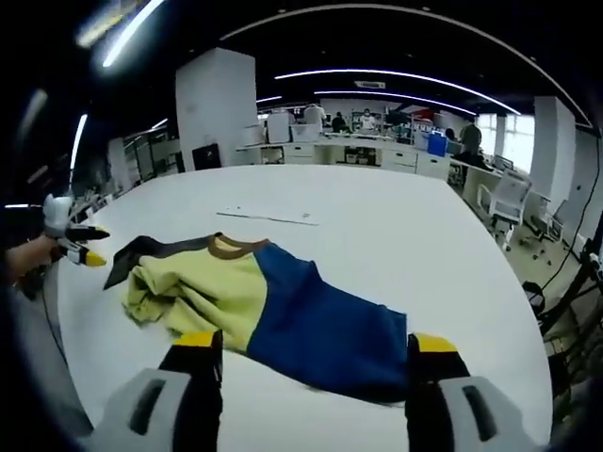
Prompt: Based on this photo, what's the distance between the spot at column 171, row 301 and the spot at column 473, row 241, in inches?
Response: 23.8 inches.

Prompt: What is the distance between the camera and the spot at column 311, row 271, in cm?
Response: 27.1 centimetres.

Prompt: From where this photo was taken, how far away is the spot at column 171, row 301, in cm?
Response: 23.9 centimetres.

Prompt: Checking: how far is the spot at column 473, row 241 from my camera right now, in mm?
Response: 347 millimetres.

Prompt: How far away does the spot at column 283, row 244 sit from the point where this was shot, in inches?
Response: 14.6 inches.

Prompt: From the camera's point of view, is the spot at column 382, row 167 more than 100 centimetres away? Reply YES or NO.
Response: YES.

